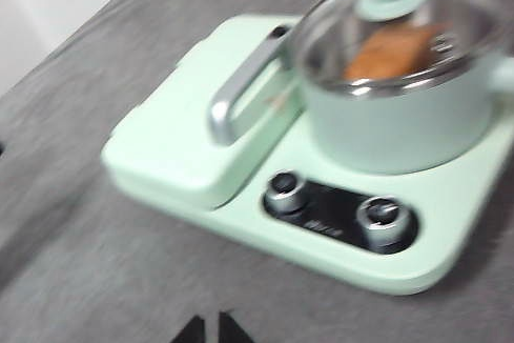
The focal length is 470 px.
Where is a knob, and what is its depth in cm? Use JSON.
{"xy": [286, 189], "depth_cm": 39.8}
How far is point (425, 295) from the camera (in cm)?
37.5
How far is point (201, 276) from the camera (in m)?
0.464
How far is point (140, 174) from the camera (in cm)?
47.0
